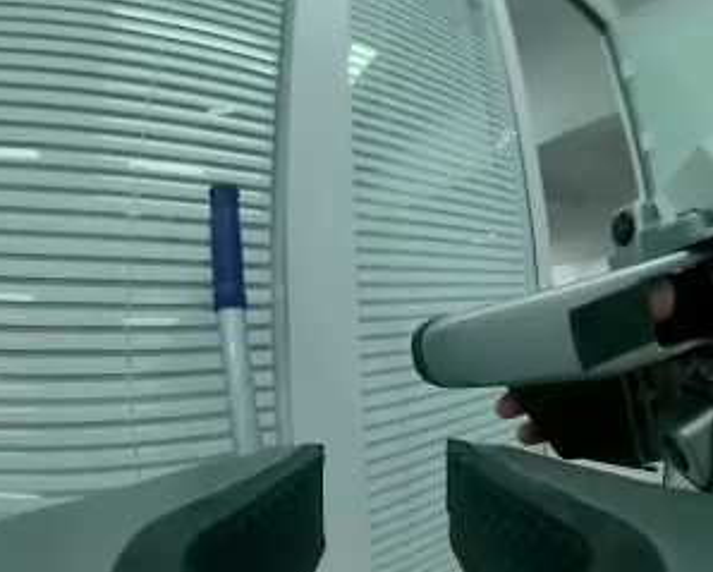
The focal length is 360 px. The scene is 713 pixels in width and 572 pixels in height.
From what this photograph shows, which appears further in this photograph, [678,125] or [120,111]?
[678,125]

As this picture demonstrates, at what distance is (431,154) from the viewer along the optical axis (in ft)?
1.866

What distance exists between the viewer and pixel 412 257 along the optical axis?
0.526 m

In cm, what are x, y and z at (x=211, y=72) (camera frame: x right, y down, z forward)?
(-18.7, -26.7, 39.9)

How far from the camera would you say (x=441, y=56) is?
2.013ft

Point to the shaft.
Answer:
(233, 333)

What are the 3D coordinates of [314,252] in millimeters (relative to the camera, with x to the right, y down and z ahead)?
(-52, -42, 446)

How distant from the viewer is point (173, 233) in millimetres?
369

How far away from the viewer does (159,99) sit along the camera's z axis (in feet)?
1.203

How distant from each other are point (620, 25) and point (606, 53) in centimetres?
16.9

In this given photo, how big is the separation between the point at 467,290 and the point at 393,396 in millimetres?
216

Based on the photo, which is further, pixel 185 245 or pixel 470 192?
pixel 470 192

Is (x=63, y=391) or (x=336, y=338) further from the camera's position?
(x=336, y=338)

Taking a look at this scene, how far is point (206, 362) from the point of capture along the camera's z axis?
374 millimetres

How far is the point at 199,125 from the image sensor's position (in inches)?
15.33

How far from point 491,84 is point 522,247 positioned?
36.7cm

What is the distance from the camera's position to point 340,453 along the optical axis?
43.4 centimetres

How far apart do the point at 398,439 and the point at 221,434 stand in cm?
23.8
